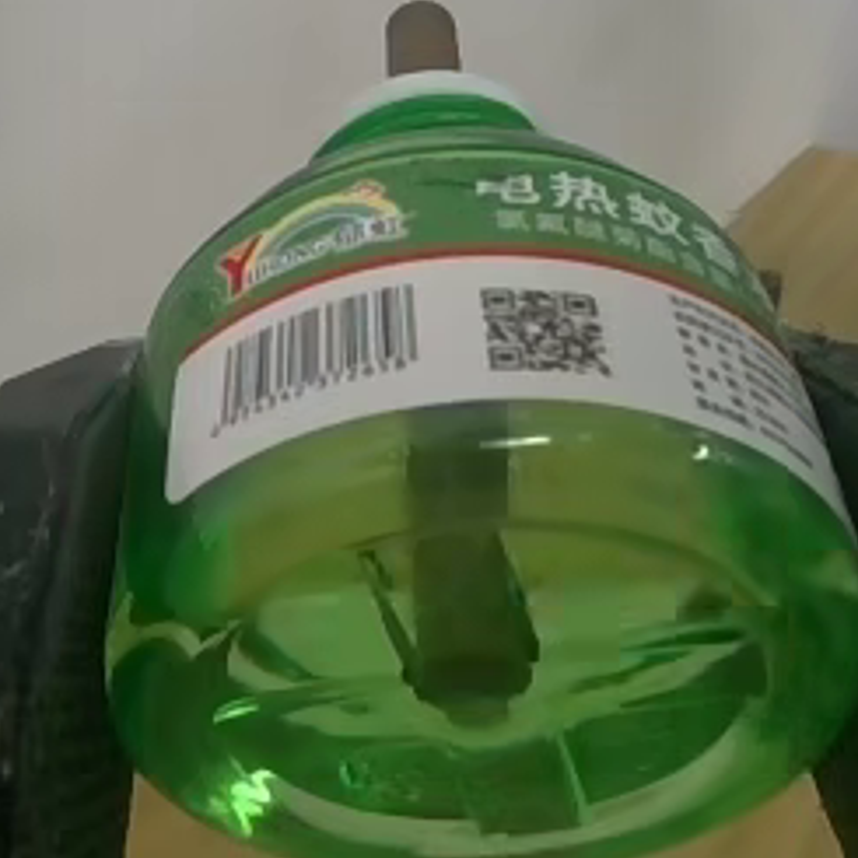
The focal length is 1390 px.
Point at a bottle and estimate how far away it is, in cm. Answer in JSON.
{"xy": [492, 586], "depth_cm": 7.0}
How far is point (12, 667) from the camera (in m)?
0.063
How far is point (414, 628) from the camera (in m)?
0.072
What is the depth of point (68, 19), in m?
0.254
